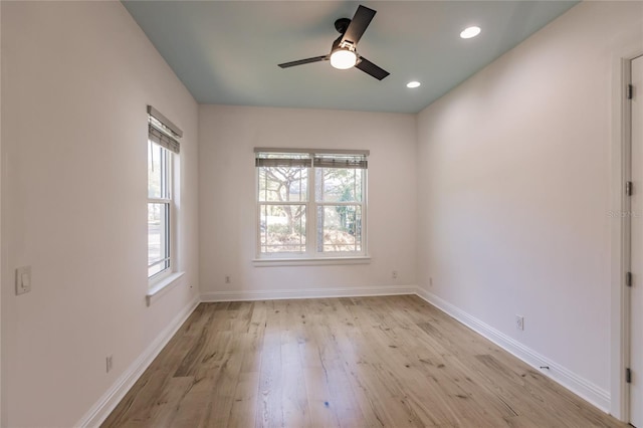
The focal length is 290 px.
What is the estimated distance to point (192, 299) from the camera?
12.6 feet

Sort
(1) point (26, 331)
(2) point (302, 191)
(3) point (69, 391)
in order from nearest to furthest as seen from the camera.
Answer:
(1) point (26, 331) < (3) point (69, 391) < (2) point (302, 191)

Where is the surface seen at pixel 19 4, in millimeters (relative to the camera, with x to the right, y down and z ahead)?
(-1313, -911, 1272)

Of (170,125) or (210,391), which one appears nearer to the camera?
(210,391)

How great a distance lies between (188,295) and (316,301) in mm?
1709

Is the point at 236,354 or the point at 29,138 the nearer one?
the point at 29,138

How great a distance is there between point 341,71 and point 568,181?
7.44 feet

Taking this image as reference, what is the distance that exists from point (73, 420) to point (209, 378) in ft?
2.80

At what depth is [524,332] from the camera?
8.44ft

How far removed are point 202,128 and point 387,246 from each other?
324 centimetres

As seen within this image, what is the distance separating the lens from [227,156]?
4195mm

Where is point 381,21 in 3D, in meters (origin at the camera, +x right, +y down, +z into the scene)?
(0.47, -1.51, 2.29)

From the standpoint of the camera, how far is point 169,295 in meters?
3.04

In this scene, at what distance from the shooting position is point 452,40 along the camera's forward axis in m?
2.56

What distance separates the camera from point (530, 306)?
8.25ft

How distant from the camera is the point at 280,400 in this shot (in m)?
2.03

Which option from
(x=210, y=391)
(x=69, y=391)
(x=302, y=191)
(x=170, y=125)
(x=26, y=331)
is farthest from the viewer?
(x=302, y=191)

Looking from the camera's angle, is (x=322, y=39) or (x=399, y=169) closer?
(x=322, y=39)

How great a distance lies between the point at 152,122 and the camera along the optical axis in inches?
105

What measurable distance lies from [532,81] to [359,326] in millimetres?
2895

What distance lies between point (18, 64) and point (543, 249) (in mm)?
3464

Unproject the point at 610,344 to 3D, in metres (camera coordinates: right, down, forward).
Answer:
(1.89, 0.85, 1.91)

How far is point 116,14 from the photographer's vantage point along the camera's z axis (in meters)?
2.03
